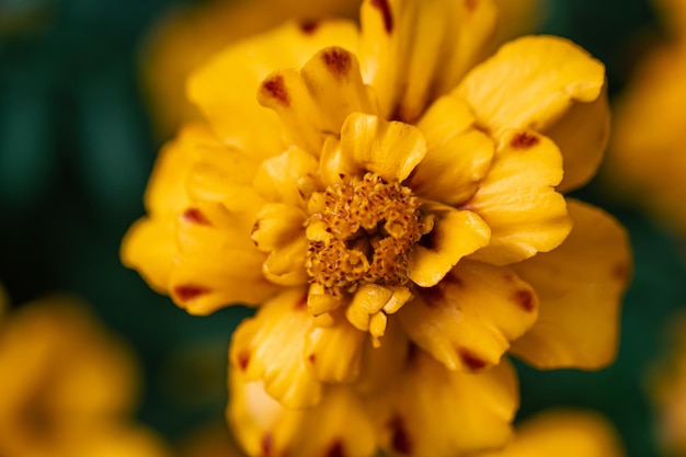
Hey, how wide's the flower disc floret? Report lengths in centimeters. Answer in a sentence.
Answer: To grasp the flower disc floret, the gripper must open about 1.0 cm.
Between the flower disc floret @ (363, 233) and the yellow petal @ (164, 207), how far is it? Report lengths in centimeters. Answer in a sentence.
Answer: The Euclidean distance from the yellow petal @ (164, 207) to the flower disc floret @ (363, 233) measures 2.2 cm.
How far away from the viewer does the ruffled petal @ (247, 76) sit? Report lengths in centimeters. Answer in a sentence.
Answer: The ruffled petal @ (247, 76) appears at a camera distance of 16.3 cm.
